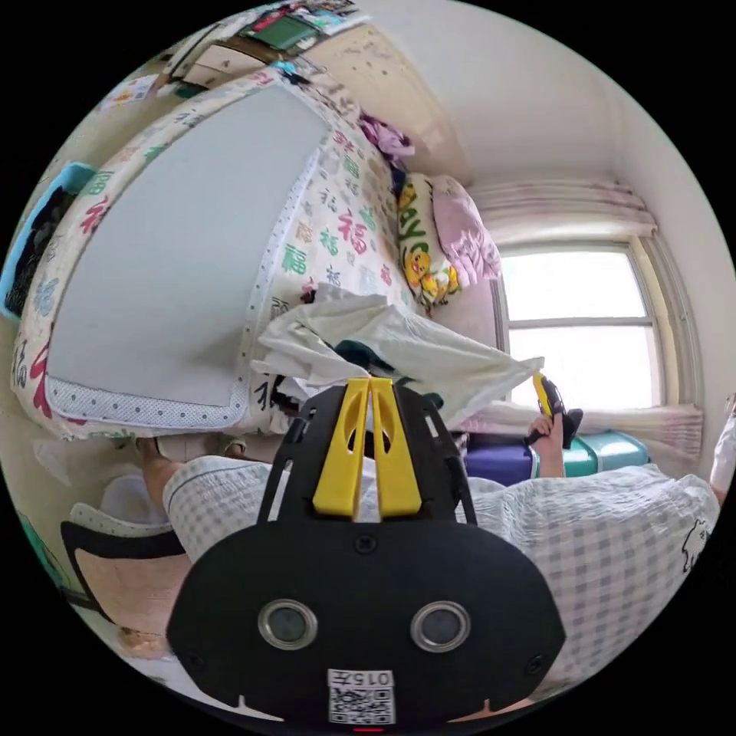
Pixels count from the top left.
Depth-wise, the spot at 252,336 or the spot at 288,231: which comes first? Reply in plain English. The spot at 252,336.
Checking: how far is the spot at 340,280 from my camera right now? A rough figure will do. Reply in plain English. The depth is 81 cm.
I'm checking: the spot at 514,309 further than 100 cm from the camera? Answer yes or no. Yes
